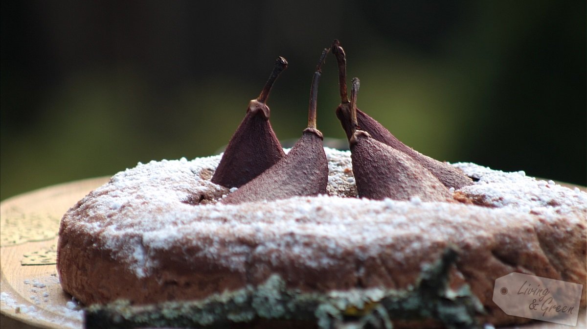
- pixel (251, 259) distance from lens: 35 centimeters
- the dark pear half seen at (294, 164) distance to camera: 41 centimeters
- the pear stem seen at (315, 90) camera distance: 43 centimeters
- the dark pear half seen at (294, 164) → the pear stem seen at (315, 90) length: 4 centimeters
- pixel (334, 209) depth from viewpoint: 37 centimeters
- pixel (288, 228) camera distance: 36 centimeters
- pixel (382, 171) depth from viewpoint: 40 centimeters
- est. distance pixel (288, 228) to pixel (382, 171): 6 centimeters
